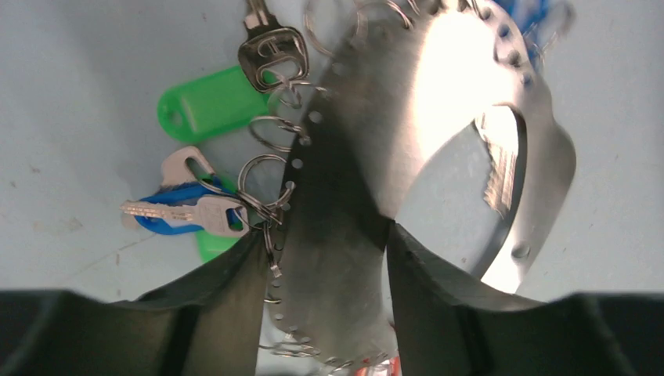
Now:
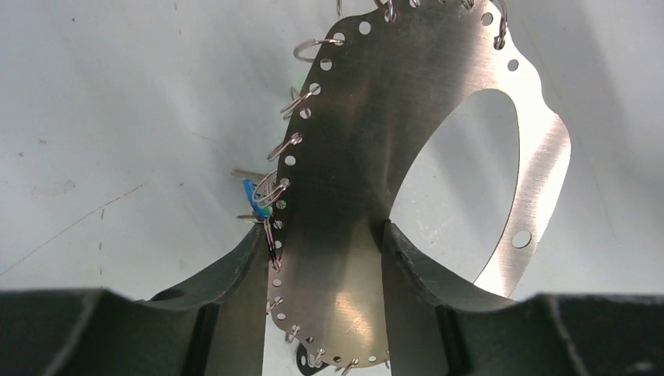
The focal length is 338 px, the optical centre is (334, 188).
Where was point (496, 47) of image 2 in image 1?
moved
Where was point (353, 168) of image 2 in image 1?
moved
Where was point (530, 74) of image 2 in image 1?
moved
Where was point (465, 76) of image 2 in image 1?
moved
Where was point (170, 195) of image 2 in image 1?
[195, 246]
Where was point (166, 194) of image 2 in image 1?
[190, 244]
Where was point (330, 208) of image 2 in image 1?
moved
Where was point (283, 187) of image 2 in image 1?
moved
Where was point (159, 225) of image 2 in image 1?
hidden
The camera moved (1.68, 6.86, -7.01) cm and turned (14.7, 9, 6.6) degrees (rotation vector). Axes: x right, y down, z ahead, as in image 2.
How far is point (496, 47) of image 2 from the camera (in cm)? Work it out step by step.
Match in image 1: it moved, so can't triangulate
Estimated depth ≈ 12.0 cm
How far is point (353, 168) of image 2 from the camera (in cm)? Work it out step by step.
Match in image 1: it moved, so can't triangulate
Estimated depth ≈ 13.3 cm
